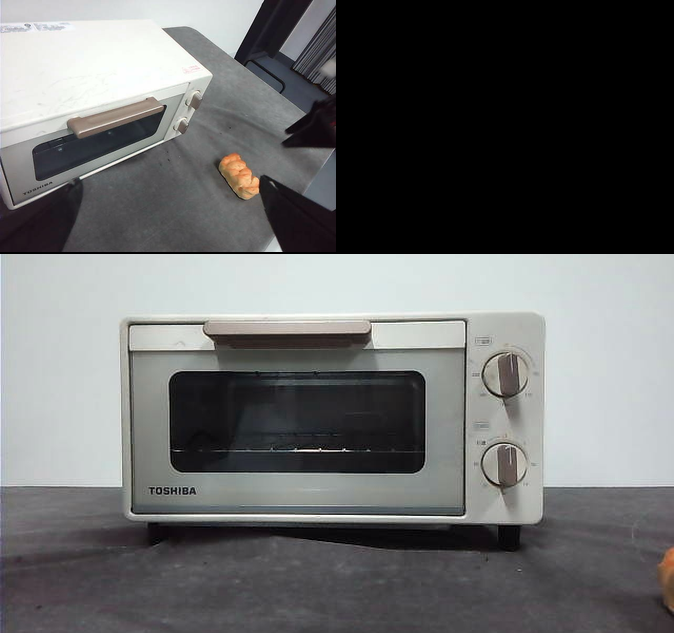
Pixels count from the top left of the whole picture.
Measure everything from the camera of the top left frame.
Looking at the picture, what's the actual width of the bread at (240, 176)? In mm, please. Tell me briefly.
58 mm
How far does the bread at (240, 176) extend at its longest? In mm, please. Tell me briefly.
Somewhere around 103 mm.
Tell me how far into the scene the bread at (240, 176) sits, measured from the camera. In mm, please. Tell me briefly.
Looks like 514 mm.
